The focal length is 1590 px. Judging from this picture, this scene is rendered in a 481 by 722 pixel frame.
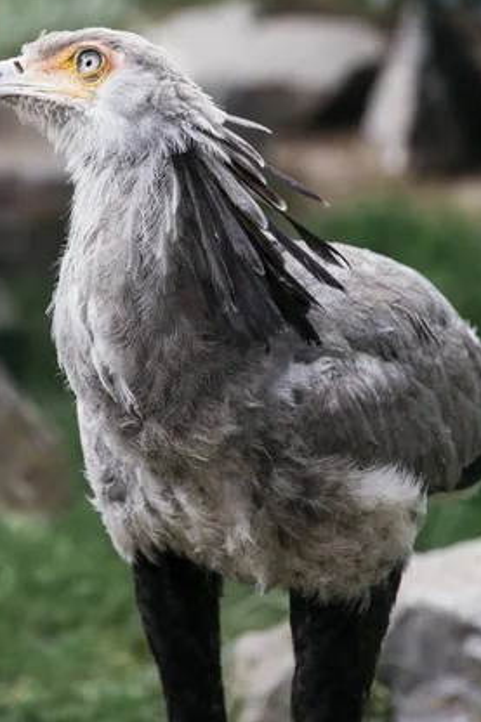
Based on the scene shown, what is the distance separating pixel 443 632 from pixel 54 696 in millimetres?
1215

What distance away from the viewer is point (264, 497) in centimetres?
224

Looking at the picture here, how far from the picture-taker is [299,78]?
28.0 feet

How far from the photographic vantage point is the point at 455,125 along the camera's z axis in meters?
8.15

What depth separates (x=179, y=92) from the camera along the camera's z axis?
2170 mm

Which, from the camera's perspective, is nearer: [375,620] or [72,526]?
[375,620]

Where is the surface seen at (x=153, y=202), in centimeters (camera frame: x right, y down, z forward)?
(-12, -21, 214)

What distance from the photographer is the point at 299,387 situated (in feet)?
7.29

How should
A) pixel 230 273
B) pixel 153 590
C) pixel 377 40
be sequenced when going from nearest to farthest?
1. pixel 230 273
2. pixel 153 590
3. pixel 377 40

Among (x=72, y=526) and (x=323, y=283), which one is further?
(x=72, y=526)

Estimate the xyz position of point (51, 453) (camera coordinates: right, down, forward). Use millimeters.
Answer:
(-649, 319, 5461)

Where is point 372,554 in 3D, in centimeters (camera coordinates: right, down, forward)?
(20, 29, 235)

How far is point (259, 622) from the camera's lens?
4399 millimetres

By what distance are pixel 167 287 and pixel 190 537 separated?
0.40 m

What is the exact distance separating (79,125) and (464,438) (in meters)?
0.84

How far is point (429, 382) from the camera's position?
2.46 metres

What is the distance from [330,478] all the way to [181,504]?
0.22 m

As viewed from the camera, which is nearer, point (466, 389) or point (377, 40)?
point (466, 389)

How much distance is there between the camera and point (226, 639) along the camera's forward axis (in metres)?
4.33

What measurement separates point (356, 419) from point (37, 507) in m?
3.18

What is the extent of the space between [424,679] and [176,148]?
181 centimetres

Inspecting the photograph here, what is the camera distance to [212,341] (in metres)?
2.18

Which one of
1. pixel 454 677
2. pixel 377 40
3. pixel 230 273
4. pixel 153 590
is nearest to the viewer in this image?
pixel 230 273
